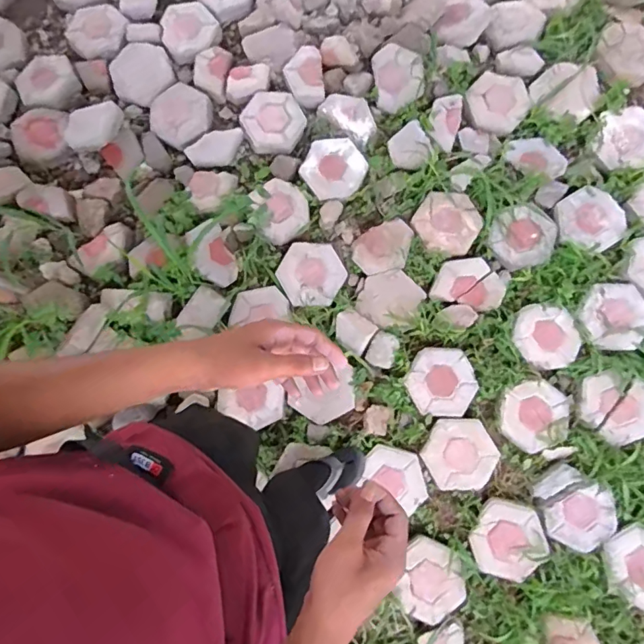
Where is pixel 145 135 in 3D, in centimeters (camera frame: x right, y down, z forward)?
(-60.6, -64.1, 161.5)

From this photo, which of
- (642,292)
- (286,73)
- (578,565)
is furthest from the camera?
(286,73)

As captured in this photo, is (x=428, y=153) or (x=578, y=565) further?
(x=428, y=153)

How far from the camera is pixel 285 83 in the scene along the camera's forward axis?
163.8cm

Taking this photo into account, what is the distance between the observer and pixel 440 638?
127.1 centimetres

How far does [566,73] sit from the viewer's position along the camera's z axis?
60.36 inches

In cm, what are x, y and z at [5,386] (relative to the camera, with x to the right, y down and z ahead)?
(-24.6, 5.0, 36.5)

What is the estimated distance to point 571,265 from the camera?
144.5 centimetres

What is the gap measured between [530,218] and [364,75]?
739mm

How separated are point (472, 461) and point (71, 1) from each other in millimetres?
2103

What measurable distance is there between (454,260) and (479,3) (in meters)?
0.975

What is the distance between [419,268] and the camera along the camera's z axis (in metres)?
1.470

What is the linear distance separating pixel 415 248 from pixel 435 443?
23.37 inches

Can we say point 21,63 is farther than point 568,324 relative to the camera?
Yes

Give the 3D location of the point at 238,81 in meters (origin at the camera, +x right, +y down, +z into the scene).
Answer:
(-0.287, -0.830, 1.618)

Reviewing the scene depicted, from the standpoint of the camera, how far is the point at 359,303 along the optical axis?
4.832 feet

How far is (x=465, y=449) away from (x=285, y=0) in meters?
1.647

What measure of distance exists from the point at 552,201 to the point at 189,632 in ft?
5.102

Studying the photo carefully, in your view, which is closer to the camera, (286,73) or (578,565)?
(578,565)

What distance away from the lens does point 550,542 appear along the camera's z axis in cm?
128.4

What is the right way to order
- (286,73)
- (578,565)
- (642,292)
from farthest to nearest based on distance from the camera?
(286,73) → (642,292) → (578,565)

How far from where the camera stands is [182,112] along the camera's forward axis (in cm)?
160.7

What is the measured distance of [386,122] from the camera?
157.5cm
